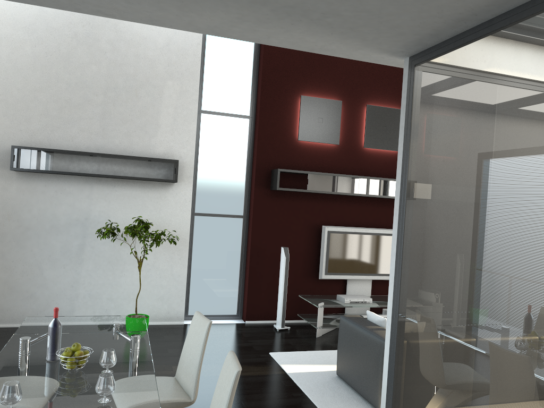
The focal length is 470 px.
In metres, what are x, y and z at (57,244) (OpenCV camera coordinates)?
(-2.79, 0.53, 6.14)

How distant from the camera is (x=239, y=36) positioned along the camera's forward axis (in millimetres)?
2570

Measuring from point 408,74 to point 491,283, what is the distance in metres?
1.31

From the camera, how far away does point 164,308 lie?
6.58 metres

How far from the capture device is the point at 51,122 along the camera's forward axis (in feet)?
19.9

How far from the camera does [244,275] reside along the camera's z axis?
711cm

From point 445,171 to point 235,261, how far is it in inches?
198

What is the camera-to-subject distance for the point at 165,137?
6.52 meters

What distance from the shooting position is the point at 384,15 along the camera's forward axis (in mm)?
2158

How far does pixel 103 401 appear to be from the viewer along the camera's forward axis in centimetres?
240

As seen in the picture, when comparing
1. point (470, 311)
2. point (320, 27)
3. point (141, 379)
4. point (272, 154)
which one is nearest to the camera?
point (470, 311)

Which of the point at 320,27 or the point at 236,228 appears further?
the point at 236,228

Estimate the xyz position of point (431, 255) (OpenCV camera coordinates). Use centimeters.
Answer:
(82, 27, 242)

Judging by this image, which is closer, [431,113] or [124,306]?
[431,113]

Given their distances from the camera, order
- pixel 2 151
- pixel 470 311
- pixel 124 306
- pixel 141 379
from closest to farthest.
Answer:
pixel 470 311
pixel 141 379
pixel 2 151
pixel 124 306

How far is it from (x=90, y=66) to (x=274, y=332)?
4353mm

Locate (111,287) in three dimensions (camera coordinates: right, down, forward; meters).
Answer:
(-2.16, 1.12, 6.35)

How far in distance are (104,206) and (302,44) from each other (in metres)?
4.48

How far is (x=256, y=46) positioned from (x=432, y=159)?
5.20 m

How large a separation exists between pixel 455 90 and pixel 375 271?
5313 mm

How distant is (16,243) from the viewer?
5995 millimetres

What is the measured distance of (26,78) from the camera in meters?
5.98

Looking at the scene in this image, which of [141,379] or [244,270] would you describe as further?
[244,270]
